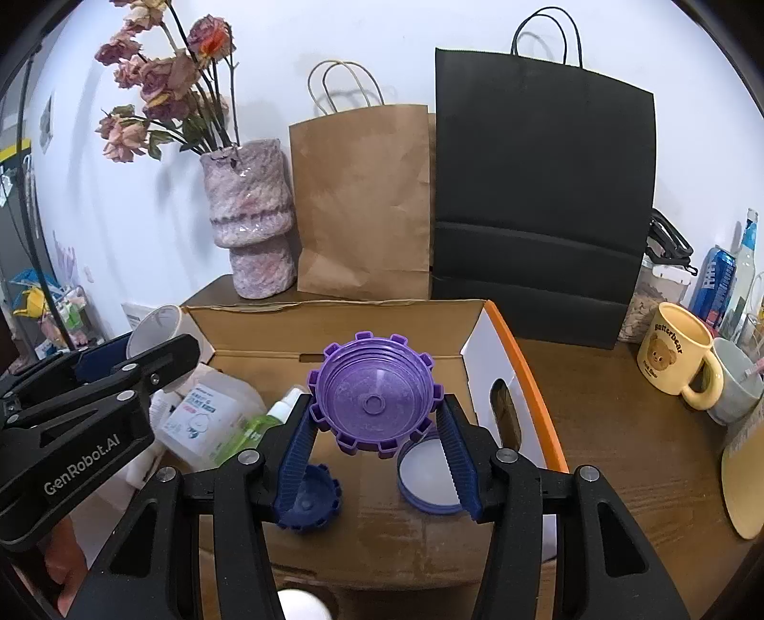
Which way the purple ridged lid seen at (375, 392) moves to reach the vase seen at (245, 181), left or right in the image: left.
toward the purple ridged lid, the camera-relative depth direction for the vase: closer
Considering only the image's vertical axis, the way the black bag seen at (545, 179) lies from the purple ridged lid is up.
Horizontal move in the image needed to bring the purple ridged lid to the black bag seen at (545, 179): right.
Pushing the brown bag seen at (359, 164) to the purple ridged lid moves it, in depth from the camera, closer
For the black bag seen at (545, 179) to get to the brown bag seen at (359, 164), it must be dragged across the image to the left.
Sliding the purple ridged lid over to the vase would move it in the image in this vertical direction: up.
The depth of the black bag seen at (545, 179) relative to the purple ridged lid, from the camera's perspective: farther.
